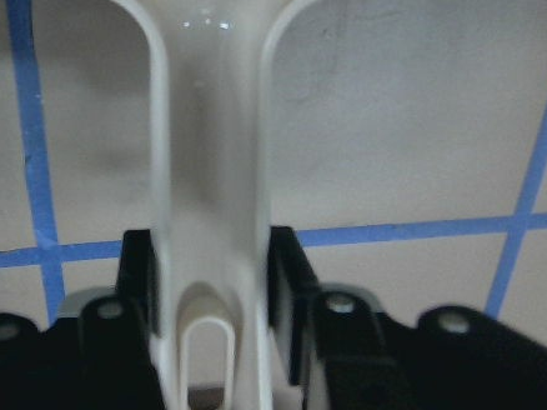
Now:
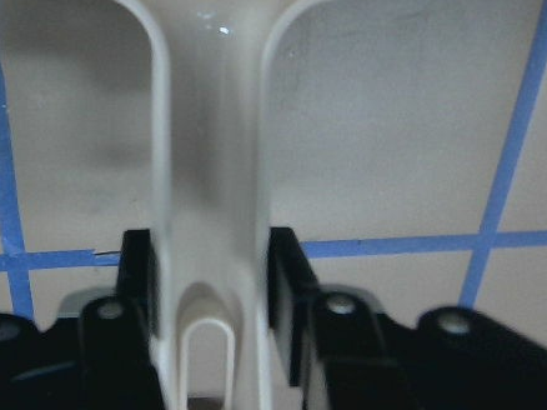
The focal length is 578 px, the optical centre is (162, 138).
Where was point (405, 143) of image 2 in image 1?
[442, 125]
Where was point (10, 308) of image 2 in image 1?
[41, 301]
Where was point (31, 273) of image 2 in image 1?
[64, 265]
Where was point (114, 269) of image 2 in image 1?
hidden
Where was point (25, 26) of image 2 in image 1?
[58, 14]
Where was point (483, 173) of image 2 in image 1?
[520, 153]
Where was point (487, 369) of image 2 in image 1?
on the gripper
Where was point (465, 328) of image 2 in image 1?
on the gripper
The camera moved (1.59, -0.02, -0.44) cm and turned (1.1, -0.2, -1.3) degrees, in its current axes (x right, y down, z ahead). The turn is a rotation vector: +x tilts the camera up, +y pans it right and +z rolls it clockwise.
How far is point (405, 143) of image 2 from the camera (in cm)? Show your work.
Match in image 1: (442, 125)
Lens distortion: small
With the camera's turn undone = (442, 125) rotated by (-1.1, 0.2, 1.3) degrees = (445, 142)
Disparity in x = 445 - 405 = 40 px
Pixels from centre = 445 - 162 = 283 px
Depth = (focal length · move right - pixels from centre · move ahead) / disparity = (578 · 1.59 - 283 · (-0.44)) / 40 = (919.02 - (-124.52)) / 40 = 1043.54 / 40 = 26.1 cm
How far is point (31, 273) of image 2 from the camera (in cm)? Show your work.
Match in image 1: (64, 265)
Lens distortion: small
With the camera's turn undone = (64, 265) rotated by (-1.1, 0.2, 1.3) degrees = (63, 274)
Disparity in x = 63 - 31 = 32 px
Pixels from centre = 63 - 162 = -99 px
Depth = (focal length · move right - pixels from centre · move ahead) / disparity = (578 · 1.59 - (-99) · (-0.44)) / 32 = (919.02 - 43.56) / 32 = 875.46 / 32 = 27.4 cm
